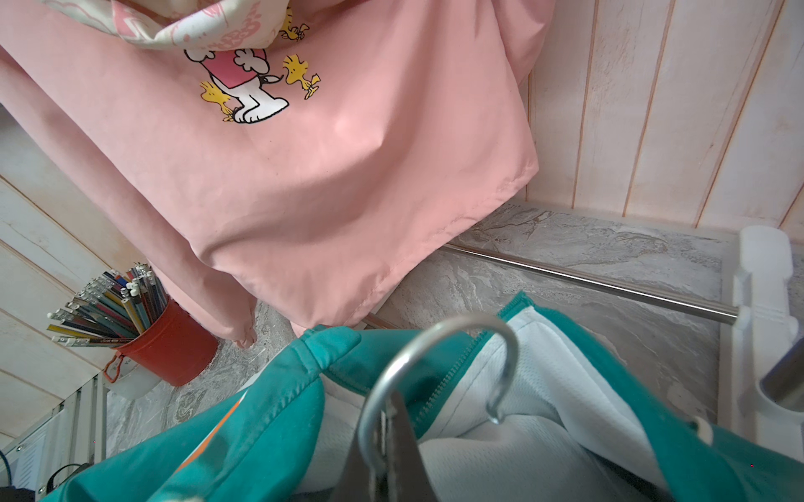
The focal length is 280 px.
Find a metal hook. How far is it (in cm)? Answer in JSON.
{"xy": [378, 393], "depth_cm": 8.7}
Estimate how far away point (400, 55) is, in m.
0.24
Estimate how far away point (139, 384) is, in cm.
46.3
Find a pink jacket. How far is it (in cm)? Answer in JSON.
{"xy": [283, 187], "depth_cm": 23.3}
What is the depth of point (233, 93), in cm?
23.4
